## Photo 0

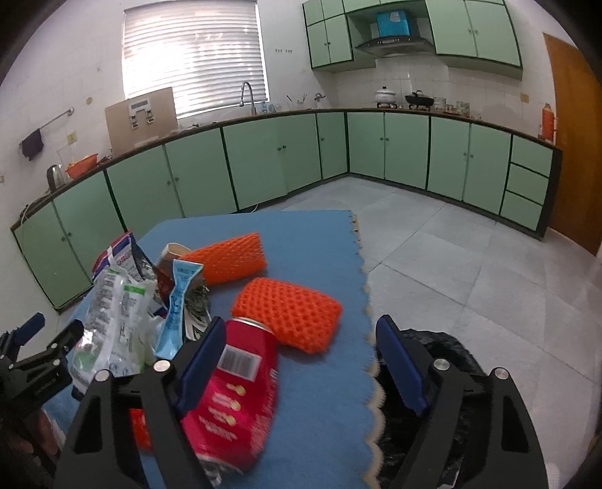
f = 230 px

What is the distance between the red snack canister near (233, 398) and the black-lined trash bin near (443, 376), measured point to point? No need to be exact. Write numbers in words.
Eighteen centimetres
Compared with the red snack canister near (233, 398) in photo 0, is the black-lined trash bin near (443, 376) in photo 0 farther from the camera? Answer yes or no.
No
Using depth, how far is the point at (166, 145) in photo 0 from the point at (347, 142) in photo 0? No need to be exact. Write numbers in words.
One hundred eighty-three centimetres
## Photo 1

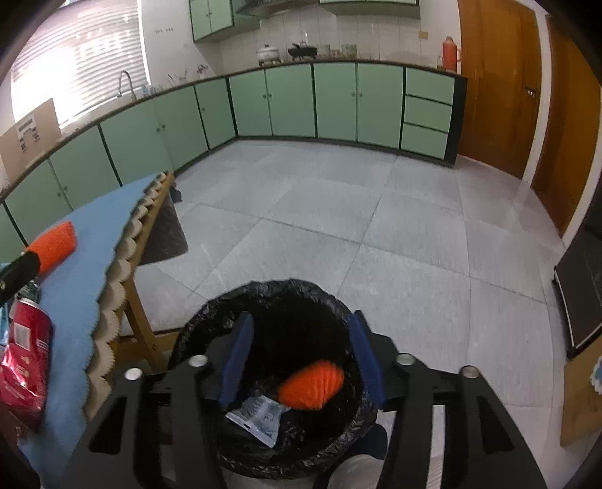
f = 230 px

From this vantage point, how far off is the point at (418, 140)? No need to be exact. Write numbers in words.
One hundred forty-seven centimetres
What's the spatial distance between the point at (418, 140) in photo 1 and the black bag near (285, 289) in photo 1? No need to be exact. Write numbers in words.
One hundred seventy centimetres
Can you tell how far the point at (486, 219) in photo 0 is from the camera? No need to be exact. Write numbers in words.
One hundred forty-three centimetres
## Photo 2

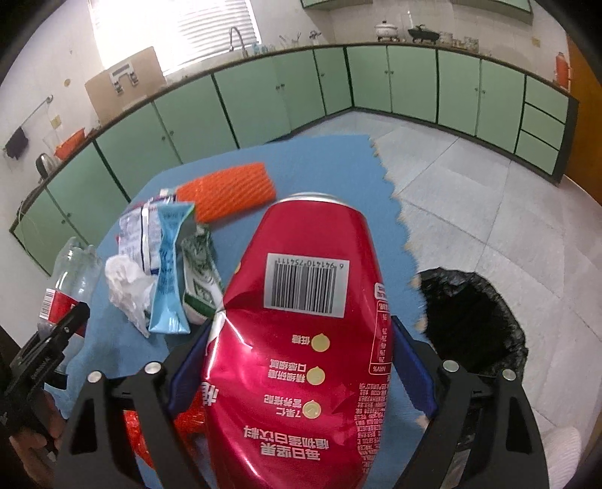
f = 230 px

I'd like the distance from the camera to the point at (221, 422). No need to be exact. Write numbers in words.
Seven centimetres
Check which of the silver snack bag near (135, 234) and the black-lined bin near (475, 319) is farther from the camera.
The black-lined bin
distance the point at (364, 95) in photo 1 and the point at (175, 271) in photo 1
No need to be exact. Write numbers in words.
One hundred seventy-five centimetres
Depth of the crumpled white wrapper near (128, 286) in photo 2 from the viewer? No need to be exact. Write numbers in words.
Seventeen centimetres
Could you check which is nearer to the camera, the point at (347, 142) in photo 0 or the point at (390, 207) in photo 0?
The point at (390, 207) in photo 0
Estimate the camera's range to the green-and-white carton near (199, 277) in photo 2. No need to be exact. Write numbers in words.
Nineteen centimetres
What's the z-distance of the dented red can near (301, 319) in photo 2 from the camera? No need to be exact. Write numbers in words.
Nine centimetres
